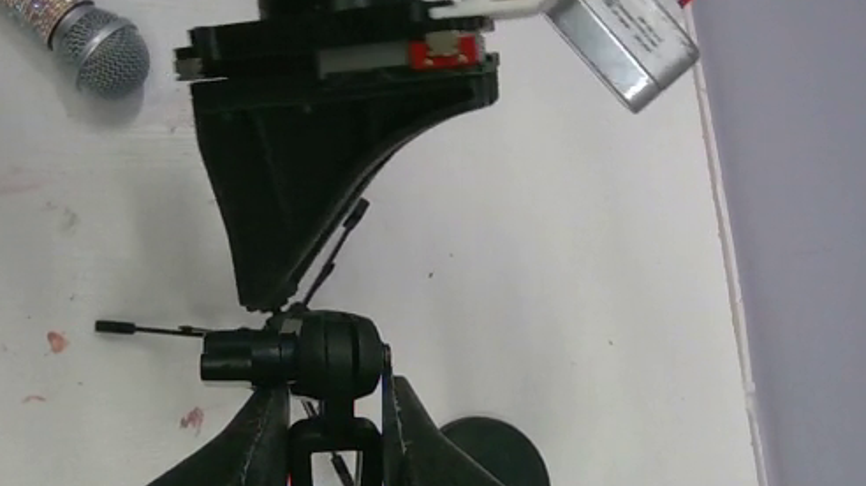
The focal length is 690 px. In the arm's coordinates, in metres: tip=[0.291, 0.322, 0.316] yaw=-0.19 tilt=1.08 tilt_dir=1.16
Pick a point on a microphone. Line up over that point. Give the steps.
Microphone: pixel (99, 46)
Spot straight below the gripper: (339, 392)
Gap right in the picture ≈ -0.055 m
Gap up in the picture ≈ 0.202 m
Picture right, in the arm's axes = (cos(yaw), sin(yaw)) = (cos(-0.19), sin(-0.19)) = (0.982, -0.189)
Picture up, in the arm's axes = (-sin(yaw), cos(yaw)) = (0.189, 0.982)
Move = gap right · picture right + gap up · picture up = -0.055 · (0.982, -0.189) + 0.202 · (0.189, 0.982) = (-0.016, 0.209) m
New position = tip + move = (0.291, 0.322) + (-0.016, 0.209) = (0.275, 0.531) m
Distance to move = √((-0.016)² + 0.209²) = 0.210 m
Lined up before moving (within 0.02 m)? 0.210 ≥ 0.02, so no
